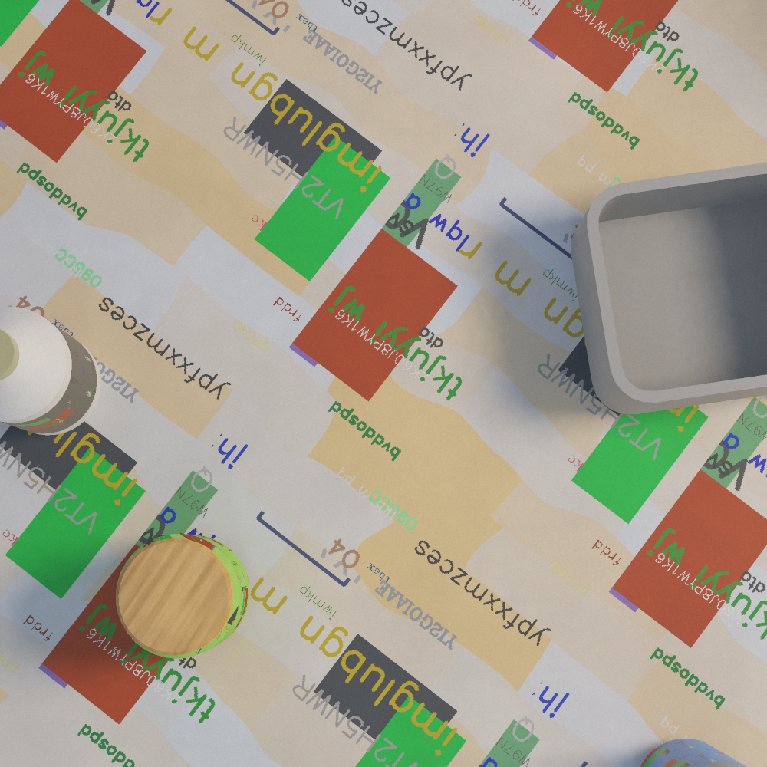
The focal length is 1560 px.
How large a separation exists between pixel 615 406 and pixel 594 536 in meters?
0.087

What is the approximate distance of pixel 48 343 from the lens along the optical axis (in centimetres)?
91.7

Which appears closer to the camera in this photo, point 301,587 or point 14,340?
point 14,340

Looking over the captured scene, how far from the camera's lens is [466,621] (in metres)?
1.024

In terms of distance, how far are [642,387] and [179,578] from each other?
33.4cm

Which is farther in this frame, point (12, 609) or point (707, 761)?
point (12, 609)

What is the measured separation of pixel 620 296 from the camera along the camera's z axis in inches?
41.12

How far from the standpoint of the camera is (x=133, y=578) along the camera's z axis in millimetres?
927

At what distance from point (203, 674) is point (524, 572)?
22.1cm

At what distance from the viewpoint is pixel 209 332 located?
1.044 metres

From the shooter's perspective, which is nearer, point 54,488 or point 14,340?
point 14,340

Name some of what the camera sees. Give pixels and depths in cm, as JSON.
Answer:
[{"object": "jar", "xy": [182, 594], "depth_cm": 92.6}]

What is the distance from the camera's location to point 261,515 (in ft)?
3.383

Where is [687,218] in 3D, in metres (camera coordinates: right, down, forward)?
(0.205, -0.111, 1.050)

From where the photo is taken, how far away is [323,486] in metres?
1.033

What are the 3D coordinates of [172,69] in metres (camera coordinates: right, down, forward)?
(-0.144, -0.215, 1.064)

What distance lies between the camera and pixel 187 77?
1.063 meters

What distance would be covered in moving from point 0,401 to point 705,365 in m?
0.458
